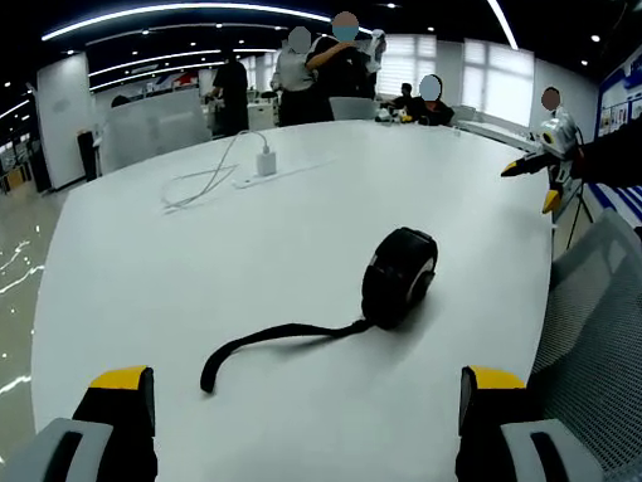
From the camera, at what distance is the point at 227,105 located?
8.216 feet

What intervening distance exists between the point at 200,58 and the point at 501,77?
21.620 feet

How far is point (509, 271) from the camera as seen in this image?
329 millimetres

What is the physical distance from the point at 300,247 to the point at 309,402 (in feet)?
0.729

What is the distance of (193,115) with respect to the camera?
1007 mm

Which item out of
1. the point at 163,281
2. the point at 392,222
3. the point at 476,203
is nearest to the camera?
the point at 163,281

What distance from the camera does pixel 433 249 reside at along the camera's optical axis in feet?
0.746

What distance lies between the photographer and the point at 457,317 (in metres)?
0.262

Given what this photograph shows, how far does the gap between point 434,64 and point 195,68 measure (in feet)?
17.889

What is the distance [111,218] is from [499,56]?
20.235ft

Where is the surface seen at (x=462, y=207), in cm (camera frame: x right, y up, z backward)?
(30.1, 7.4, -50.8)

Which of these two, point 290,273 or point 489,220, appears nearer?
point 290,273

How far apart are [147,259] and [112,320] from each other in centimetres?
12.0

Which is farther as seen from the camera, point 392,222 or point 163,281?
point 392,222

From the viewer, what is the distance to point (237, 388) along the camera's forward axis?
189 millimetres

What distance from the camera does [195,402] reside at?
174 mm

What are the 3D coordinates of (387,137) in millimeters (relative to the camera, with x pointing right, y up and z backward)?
(296, 462, -1106)

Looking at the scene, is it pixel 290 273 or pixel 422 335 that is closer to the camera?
pixel 422 335

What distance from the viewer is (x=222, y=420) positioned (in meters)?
0.162

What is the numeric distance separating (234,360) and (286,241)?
0.204 m

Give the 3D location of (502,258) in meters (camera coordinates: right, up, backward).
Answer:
(0.293, -0.026, -0.356)

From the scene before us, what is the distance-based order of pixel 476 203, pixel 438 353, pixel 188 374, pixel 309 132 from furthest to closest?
1. pixel 309 132
2. pixel 476 203
3. pixel 438 353
4. pixel 188 374

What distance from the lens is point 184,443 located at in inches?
5.60
